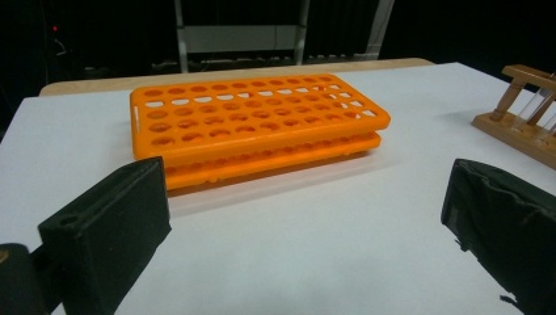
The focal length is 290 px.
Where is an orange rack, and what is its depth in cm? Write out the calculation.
Location: (256, 121)
Edges: (133, 142), (389, 119)
Size in the image = √((389 - 133)² + (142 - 119)²) = 257 px
True size ≈ 24.0 cm
Depth = focal length · true size / size in the image = 290 · 24.0 / 257 = 27.1 cm
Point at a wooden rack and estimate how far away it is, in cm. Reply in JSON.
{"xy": [523, 131], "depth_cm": 36.9}
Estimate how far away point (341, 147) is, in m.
0.287
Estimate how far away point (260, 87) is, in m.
0.321
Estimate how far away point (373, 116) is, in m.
0.290
